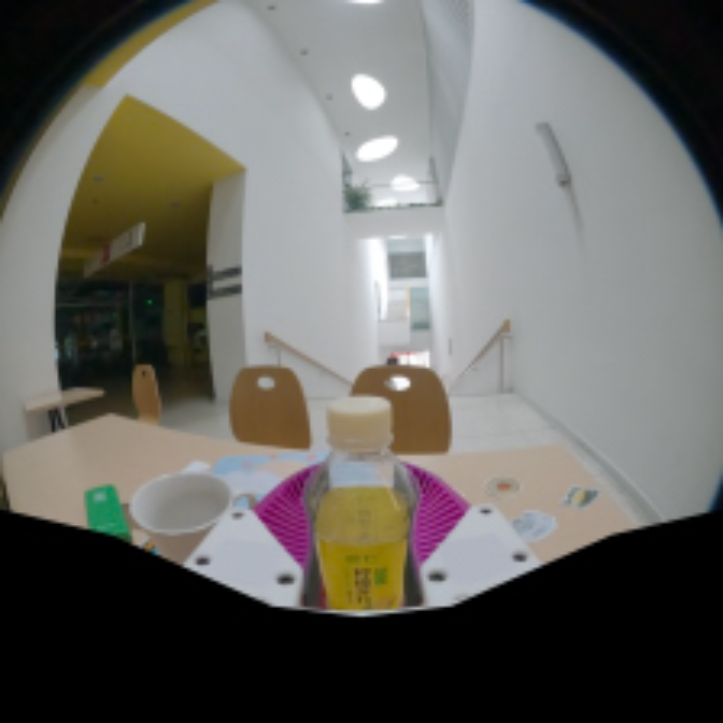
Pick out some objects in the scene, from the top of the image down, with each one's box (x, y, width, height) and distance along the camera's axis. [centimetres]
1. green plant: [342, 184, 29, 29]; 631.8 cm
2. wooden chair: [352, 365, 100, 90]; 93.0 cm
3. wooden chair: [229, 365, 81, 84]; 105.6 cm
4. wooden chair: [132, 365, 29, 61]; 150.0 cm
5. sticker: [213, 449, 116, 25]; 41.3 cm
6. sticker: [219, 471, 65, 33]; 34.7 cm
7. sticker: [484, 478, 36, 19]; 31.2 cm
8. sticker: [562, 487, 38, 23]; 23.2 cm
9. sticker: [513, 510, 45, 32]; 21.9 cm

